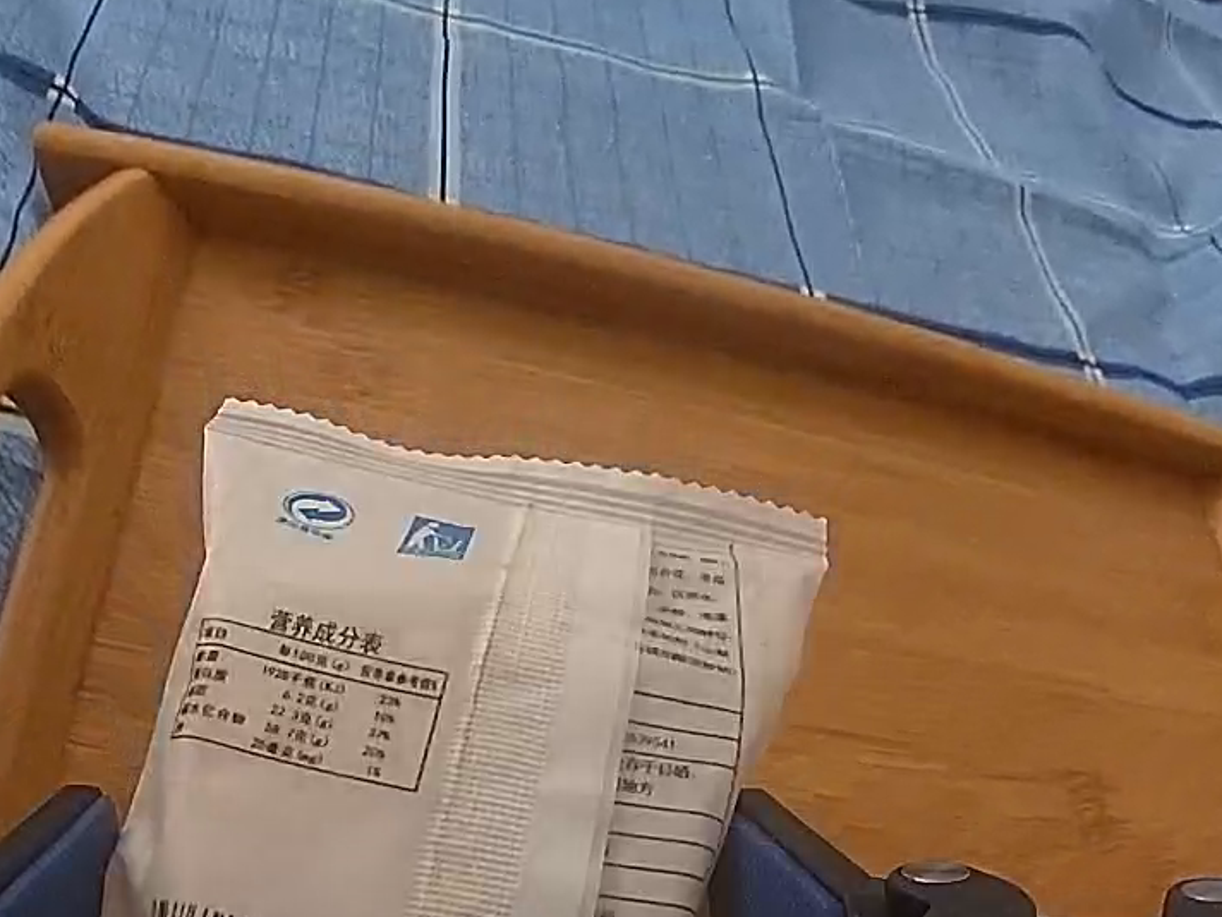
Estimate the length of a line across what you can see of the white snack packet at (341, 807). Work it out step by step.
Physical size ≈ 6.4 cm
Edges: (142, 771), (709, 875)
Size in the image = √((709 - 142)² + (875 - 771)²) = 576 px
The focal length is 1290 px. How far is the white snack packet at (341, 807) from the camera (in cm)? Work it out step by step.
Depth = focal length · physical size / size in the image = 1290 · 6.4 / 576 = 14.3 cm
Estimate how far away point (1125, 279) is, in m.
0.418
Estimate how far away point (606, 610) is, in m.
0.148
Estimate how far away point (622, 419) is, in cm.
28.8
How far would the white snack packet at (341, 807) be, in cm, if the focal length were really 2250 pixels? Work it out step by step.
Depth = focal length · physical size / size in the image = 2250 · 6.4 / 576 = 25.0 cm
